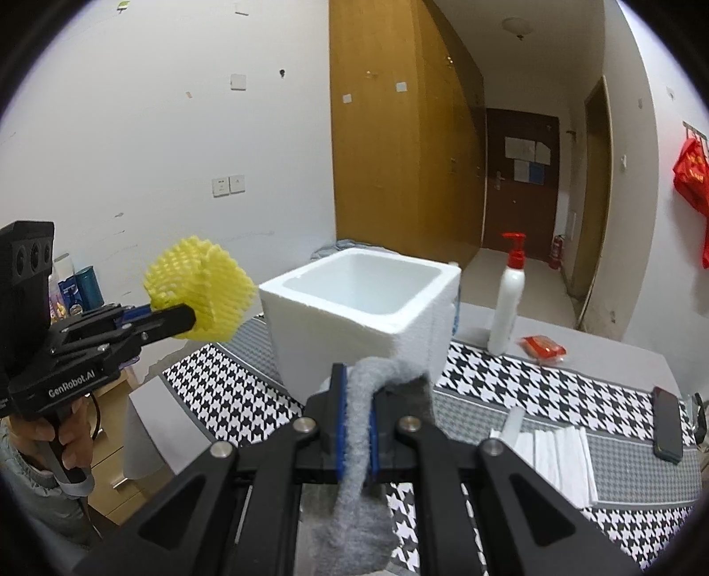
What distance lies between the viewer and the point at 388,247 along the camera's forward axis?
5.308ft

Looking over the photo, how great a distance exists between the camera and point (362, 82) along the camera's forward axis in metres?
1.217

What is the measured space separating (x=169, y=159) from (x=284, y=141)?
0.644 m

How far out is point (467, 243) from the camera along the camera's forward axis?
2.724 metres

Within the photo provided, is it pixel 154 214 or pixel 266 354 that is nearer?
pixel 266 354

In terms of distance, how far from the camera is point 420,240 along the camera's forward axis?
1521mm

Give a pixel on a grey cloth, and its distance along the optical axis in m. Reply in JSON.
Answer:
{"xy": [357, 427], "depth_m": 0.081}

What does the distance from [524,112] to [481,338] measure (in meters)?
3.796

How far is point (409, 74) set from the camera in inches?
41.75

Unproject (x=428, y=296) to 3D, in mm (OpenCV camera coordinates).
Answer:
(69, -5, 250)

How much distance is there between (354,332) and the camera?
0.714ft

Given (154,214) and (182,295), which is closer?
(182,295)

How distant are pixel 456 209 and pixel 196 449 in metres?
2.298

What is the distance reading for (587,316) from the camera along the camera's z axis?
152.2cm

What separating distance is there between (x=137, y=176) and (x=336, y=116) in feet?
3.997

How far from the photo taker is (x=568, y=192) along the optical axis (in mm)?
2535

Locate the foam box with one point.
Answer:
(363, 310)

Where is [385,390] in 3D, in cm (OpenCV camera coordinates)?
(1.1, 3.3, 9.5)

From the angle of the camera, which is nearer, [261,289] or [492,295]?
[261,289]
